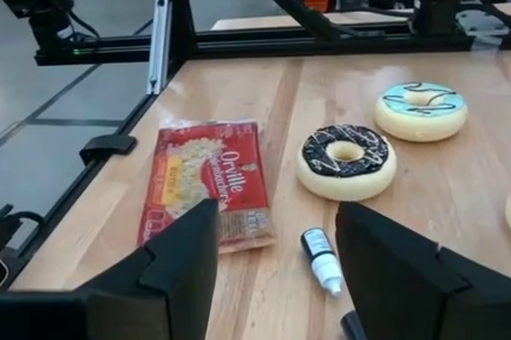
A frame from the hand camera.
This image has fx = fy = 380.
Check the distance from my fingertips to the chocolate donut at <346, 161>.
21.5 centimeters.

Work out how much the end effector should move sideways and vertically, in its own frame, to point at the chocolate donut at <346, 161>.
7.7 centimeters right, 6.3 centimeters down.

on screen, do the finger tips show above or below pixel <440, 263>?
Above.

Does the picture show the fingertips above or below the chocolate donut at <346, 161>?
Below.

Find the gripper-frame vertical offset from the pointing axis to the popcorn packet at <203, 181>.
8.9 centimeters down.

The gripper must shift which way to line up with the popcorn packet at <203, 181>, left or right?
Left.

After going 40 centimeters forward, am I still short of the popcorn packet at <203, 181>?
No.

